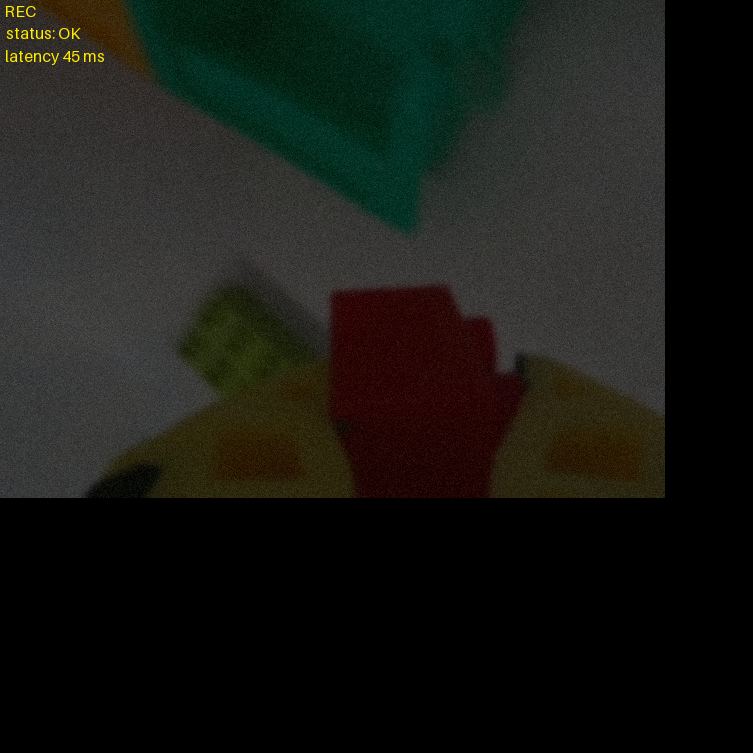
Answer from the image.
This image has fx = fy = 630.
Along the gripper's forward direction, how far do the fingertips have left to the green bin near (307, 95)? around 5.6 in
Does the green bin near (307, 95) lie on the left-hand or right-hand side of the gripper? left
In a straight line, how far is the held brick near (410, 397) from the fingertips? around 0.9 in
